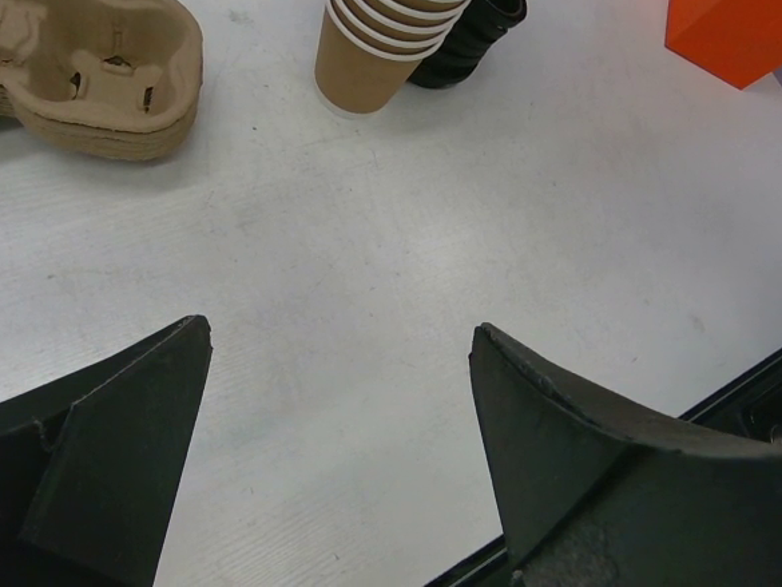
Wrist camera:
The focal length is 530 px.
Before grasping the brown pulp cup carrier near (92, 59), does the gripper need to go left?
yep

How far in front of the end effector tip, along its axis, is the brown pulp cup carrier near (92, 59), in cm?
24.1 centimeters

